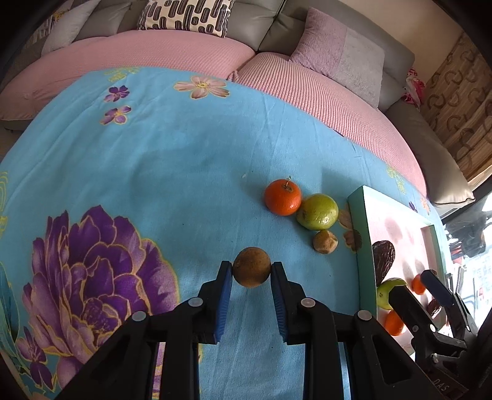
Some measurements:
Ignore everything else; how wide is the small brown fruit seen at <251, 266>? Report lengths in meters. 0.022 m.
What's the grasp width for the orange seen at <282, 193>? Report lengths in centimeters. 3.5 cm.
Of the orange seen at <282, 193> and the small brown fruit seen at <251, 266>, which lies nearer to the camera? The small brown fruit.
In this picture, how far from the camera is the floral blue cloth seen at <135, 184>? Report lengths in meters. 0.149 m.
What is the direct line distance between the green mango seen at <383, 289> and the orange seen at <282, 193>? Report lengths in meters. 0.157 m.
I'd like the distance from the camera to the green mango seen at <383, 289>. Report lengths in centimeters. 16.0 cm.
